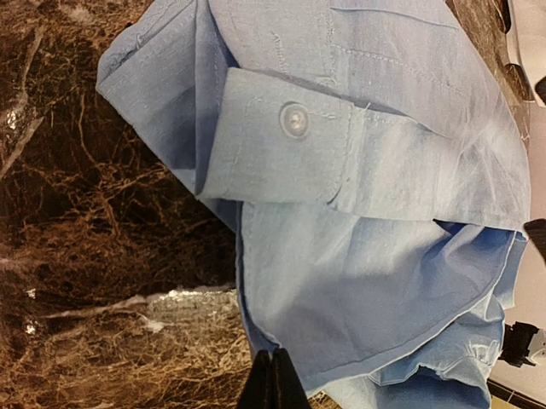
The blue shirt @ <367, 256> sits 14.5 centimeters from the camera.
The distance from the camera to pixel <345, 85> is 11.7 centimeters.
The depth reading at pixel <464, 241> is 19.2 centimeters.
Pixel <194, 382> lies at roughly 12.9 centimeters from the camera.
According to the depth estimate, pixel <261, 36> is 10.1 centimeters from the camera.
